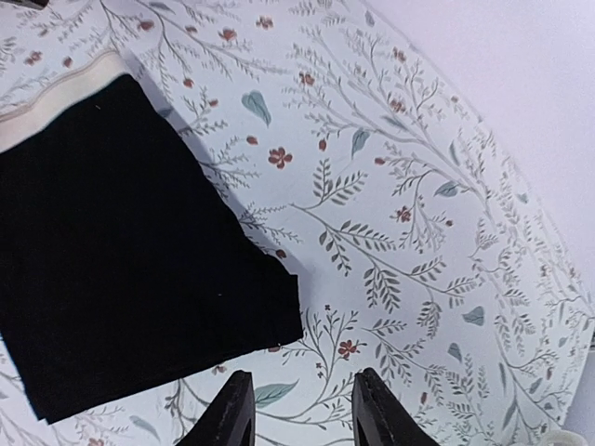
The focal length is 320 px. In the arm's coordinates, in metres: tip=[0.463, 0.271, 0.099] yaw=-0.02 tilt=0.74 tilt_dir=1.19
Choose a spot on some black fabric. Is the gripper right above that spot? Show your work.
Black fabric: at (137, 285)
Where the gripper would land: (254, 343)
Error right in the picture ≈ -0.072 m
Error up in the picture ≈ 0.034 m
Picture right, in the arm's axes = (cos(yaw), sin(yaw)) = (cos(-0.02), sin(-0.02)) = (1.000, -0.020)
Picture up, in the arm's axes = (-sin(yaw), cos(yaw)) = (0.020, 1.000)
Move = error right × picture right + error up × picture up = -0.072 × (1.000, -0.020) + 0.034 × (0.020, 1.000) = (-0.071, 0.035) m
New position = tip + move = (0.463, 0.271) + (-0.071, 0.035) = (0.392, 0.306) m
Length of the move = √((-0.071)² + 0.035²) = 0.079 m
Lined up (within 0.02 m)? 0.079 ≥ 0.02, so no
